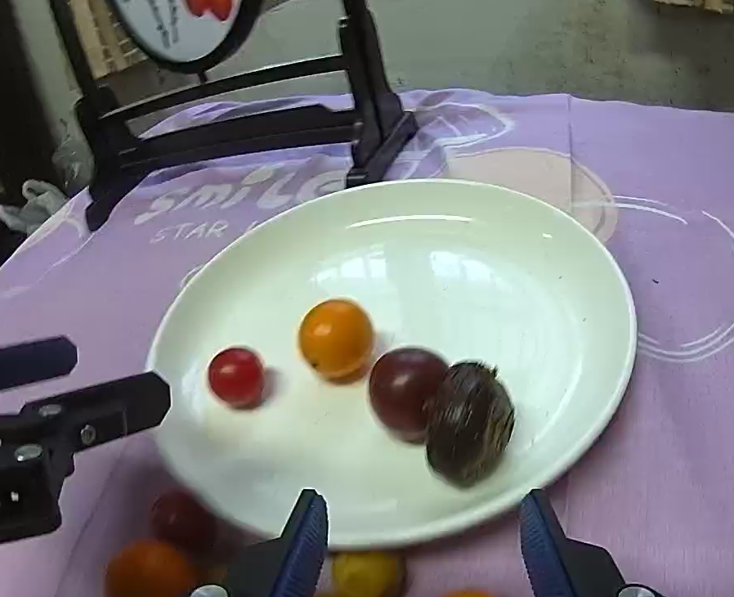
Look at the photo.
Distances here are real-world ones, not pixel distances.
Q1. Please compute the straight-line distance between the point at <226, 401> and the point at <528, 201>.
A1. 21.2 cm

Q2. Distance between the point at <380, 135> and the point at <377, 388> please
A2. 28.8 cm

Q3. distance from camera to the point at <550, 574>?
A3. 8.2 cm

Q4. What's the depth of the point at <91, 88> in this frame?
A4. 49.2 cm

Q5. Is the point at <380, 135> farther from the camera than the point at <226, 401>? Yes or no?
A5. yes

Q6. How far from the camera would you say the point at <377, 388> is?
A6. 21.0 cm

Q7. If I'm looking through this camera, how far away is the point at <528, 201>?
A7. 30.1 cm

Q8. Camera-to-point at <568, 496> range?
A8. 18.2 cm

